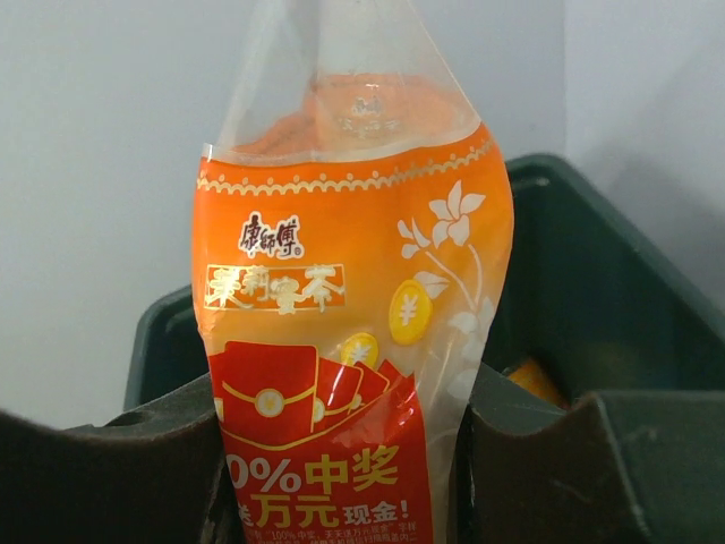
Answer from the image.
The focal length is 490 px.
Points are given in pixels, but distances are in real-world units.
The Euclidean distance from pixel (x=232, y=30) to pixel (x=499, y=413) measures 359 mm.
Between pixel (x=177, y=466) and pixel (x=232, y=30), the one lying at greater depth is pixel (x=232, y=30).
Looking through the camera, pixel (x=389, y=113) is about 85 mm away.
From where the picture was taken, pixel (x=499, y=413) is about 75 mm away.
Going straight from pixel (x=389, y=113) to pixel (x=177, y=466) covers 63 mm.
Relative to the camera, pixel (x=389, y=443) sits at a depth of 77 mm.
Pixel (x=363, y=277) lies at roughly 75 mm from the camera.
